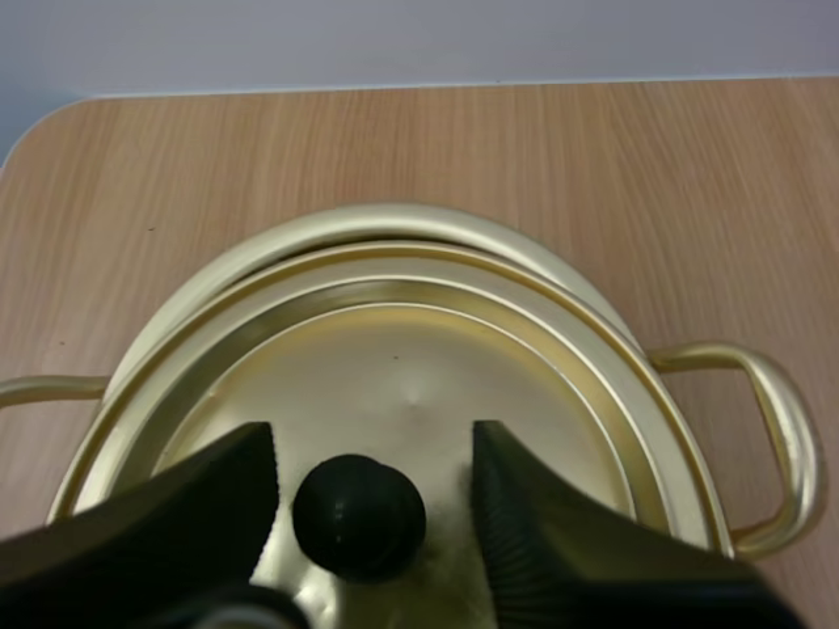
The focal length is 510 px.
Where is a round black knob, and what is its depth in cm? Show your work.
Position in the image: (357, 515)
Endpoints: (299, 489), (419, 549)
Size in the image = √((419 − 299)² + (549 − 489)²) = 134 px
Physical size ≈ 2.8 cm
Depth = focal length × physical size ÷ size in the image = 510 × 2.8 ÷ 134 = 10.7 cm
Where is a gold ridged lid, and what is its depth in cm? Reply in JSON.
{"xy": [408, 346], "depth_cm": 13.7}
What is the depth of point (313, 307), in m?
0.140
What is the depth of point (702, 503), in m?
0.118
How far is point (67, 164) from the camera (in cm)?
26.8
